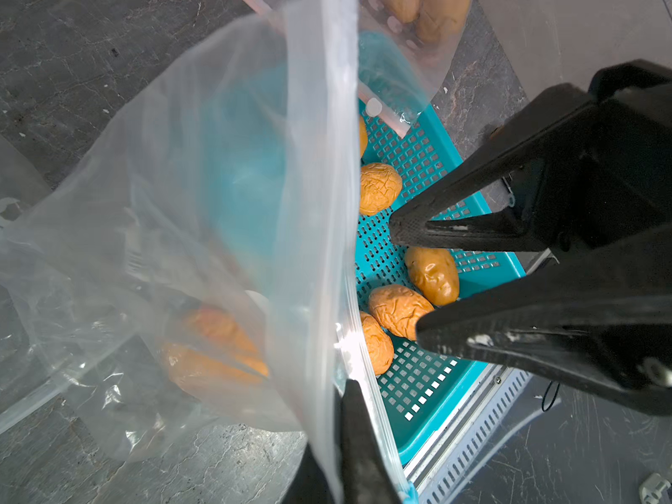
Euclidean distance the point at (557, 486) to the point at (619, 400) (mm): 557
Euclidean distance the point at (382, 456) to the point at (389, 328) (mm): 282
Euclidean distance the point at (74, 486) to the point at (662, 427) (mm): 960
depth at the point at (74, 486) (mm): 270
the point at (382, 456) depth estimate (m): 0.07
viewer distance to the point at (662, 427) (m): 0.57
